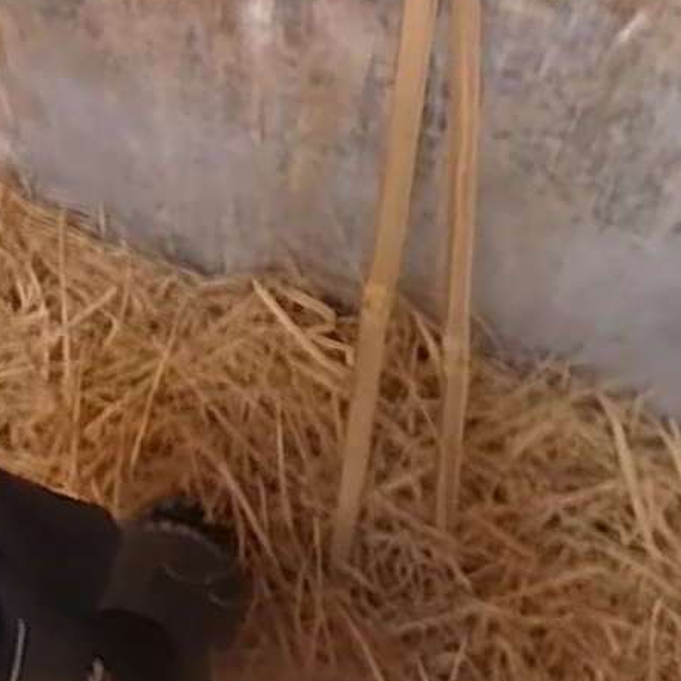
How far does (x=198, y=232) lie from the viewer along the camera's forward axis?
98.5cm

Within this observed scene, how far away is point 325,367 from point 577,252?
0.731ft

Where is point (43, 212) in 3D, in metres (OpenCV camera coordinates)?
(-0.277, -0.120, 1.005)

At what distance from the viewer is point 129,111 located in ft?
2.822

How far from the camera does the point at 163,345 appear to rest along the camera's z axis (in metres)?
0.997

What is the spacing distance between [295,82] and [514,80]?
15.8 centimetres

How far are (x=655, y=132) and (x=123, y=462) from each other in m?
0.540

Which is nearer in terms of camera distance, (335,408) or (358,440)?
(358,440)

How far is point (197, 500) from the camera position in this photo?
964 millimetres

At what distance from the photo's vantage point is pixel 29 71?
0.876 m

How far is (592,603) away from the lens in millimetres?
879

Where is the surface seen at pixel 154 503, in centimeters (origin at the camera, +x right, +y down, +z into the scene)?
(-16.8, 14.7, 98.8)

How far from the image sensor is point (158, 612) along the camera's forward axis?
90.2cm

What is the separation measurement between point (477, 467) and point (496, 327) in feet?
0.375

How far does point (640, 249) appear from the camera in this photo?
0.810 m

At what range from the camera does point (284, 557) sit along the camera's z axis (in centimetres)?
91.9

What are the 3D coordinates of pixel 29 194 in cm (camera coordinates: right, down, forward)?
(-28.9, -13.6, 99.9)

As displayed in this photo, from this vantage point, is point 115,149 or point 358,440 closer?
point 358,440

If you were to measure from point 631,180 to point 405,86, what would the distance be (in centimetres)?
17.9

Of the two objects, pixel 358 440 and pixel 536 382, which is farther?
pixel 536 382

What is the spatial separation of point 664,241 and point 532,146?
0.386 ft
